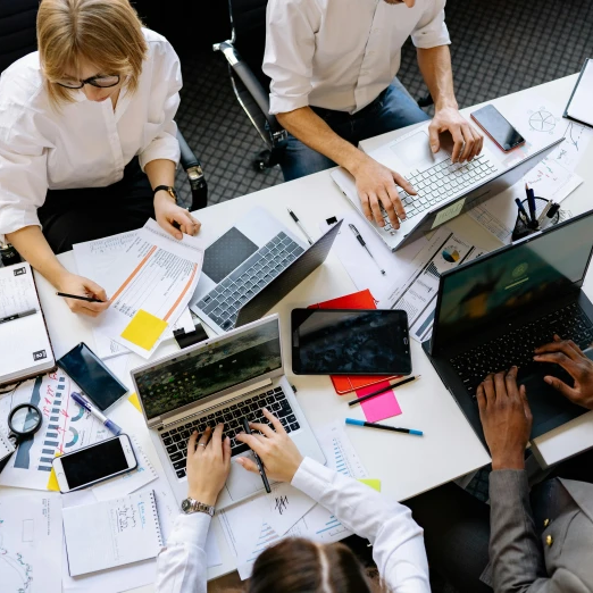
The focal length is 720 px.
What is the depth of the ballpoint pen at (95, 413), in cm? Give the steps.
Edges: (72, 392), (120, 434)
True span across the view ≈ 14.2 cm
Span in pixels = √((120 − 72)² + (434 − 392)²) = 64 px
Depth = focal length × true span ÷ span in pixels = 720 × 14.2 ÷ 64 = 159.8 cm
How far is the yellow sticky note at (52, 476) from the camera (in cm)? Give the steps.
Edges: (52, 464), (56, 491)
True span across the view ≈ 5.7 cm
Span in pixels = √((56 − 52)² + (491 − 464)²) = 27 px
Depth = focal length × true span ÷ span in pixels = 720 × 5.7 ÷ 27 = 152.0 cm
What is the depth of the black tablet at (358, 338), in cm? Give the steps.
Edges: (291, 342), (409, 342)
True span across the view ≈ 27.7 cm
Span in pixels = 409 − 291 = 118 px
Depth = focal length × true span ÷ span in pixels = 720 × 27.7 ÷ 118 = 169.0 cm
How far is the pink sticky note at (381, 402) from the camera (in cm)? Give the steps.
Edges: (372, 385), (384, 419)
True span across the view ≈ 8.4 cm
Span in pixels = √((384 − 372)² + (419 − 385)²) = 36 px
Depth = focal length × true span ÷ span in pixels = 720 × 8.4 ÷ 36 = 168.0 cm
